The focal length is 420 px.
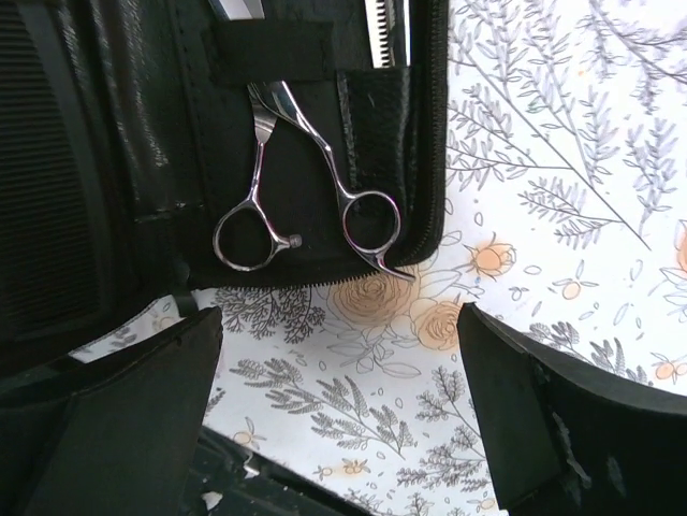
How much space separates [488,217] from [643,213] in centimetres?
7.5

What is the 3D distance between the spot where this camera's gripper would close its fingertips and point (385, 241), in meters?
0.036

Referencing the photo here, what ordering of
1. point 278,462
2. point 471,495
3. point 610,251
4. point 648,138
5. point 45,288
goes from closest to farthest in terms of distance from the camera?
point 45,288, point 648,138, point 610,251, point 278,462, point 471,495

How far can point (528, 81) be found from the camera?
6.34 inches

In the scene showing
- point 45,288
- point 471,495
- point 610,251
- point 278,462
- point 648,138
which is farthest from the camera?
point 471,495

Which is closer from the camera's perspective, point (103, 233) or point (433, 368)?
point (103, 233)

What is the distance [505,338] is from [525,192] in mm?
92

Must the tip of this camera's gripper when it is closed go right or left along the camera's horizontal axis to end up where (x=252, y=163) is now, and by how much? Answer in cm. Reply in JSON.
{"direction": "left", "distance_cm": 3.1}

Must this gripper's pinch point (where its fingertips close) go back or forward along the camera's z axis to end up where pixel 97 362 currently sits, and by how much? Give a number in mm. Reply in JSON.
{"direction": "back", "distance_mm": 56}

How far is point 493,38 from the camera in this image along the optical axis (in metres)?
0.153

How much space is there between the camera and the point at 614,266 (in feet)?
0.658

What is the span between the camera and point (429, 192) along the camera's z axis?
15.9 centimetres

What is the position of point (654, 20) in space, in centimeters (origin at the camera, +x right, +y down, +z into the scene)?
(11.8, -9.1, 15.8)

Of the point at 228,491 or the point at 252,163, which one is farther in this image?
the point at 228,491

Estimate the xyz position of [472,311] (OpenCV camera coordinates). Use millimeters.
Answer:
(42, 16, 136)

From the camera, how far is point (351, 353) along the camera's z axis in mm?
200

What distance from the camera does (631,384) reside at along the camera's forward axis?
0.271ft

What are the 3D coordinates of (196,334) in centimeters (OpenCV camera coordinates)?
(-4.3, 2.1, 12.4)

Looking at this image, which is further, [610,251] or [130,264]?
[610,251]

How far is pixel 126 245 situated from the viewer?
150mm

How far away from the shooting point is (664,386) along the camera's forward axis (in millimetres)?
238

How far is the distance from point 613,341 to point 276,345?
0.573 ft

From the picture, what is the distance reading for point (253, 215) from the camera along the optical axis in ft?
0.517

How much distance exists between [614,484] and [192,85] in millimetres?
151

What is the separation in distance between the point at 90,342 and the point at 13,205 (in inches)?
2.02

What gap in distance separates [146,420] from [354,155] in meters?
0.108

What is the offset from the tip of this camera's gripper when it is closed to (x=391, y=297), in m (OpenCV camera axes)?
(0.023, -0.004, 0.042)
